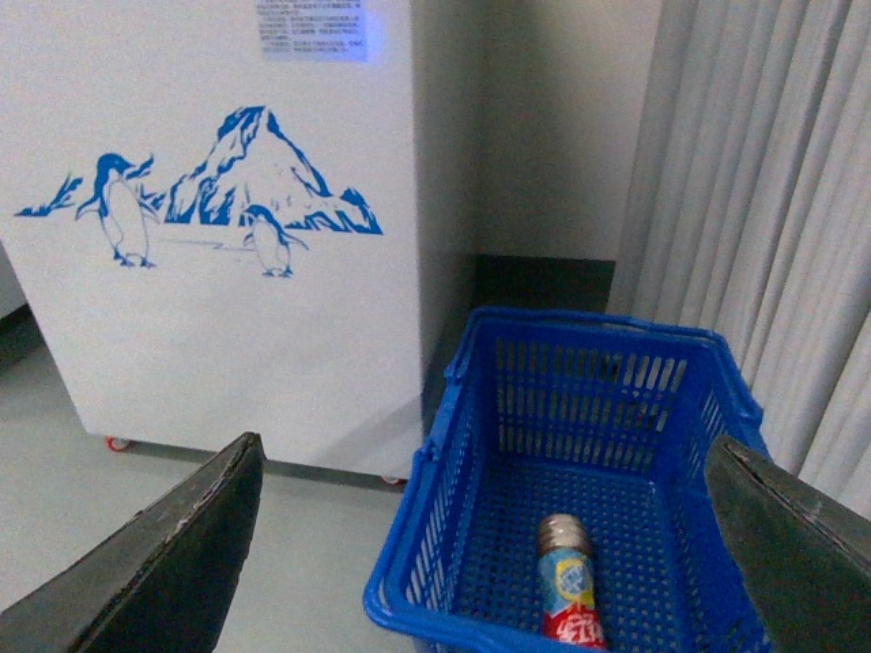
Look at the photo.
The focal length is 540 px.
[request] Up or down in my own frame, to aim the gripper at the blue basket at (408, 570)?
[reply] down
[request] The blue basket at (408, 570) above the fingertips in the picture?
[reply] no
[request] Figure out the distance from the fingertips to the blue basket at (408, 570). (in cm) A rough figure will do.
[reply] 36 centimeters
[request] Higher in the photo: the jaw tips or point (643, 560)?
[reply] the jaw tips
